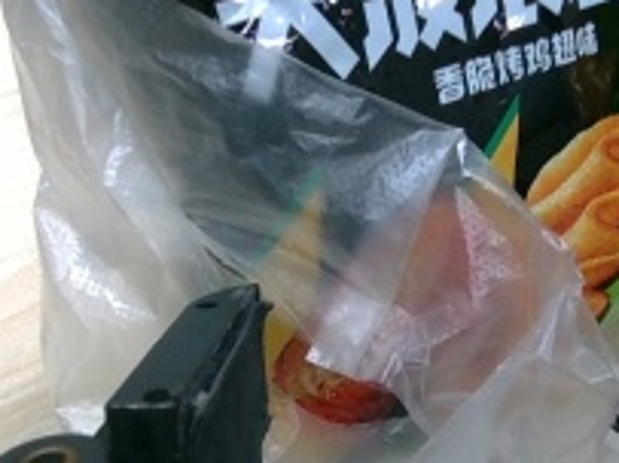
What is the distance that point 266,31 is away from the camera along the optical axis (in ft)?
0.32

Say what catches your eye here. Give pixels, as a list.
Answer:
- clear film [404,296]

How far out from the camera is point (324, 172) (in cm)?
10.4

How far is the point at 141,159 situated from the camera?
0.355ft

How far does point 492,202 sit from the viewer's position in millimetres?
114

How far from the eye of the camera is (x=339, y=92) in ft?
0.33

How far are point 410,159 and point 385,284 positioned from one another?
27 millimetres

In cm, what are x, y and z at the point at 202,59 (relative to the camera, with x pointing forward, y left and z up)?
(9.9, 1.5, 2.4)

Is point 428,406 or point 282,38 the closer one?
point 282,38

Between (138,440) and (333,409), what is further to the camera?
(333,409)

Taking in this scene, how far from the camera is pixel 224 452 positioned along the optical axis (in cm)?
7.8

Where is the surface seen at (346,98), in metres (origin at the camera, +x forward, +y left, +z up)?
(0.101, -0.006, 0.020)

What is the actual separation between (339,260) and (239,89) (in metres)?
0.03

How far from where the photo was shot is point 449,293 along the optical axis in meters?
0.13

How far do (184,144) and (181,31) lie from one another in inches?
0.64

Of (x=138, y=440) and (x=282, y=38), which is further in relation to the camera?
(x=282, y=38)

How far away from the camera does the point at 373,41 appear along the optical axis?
102mm
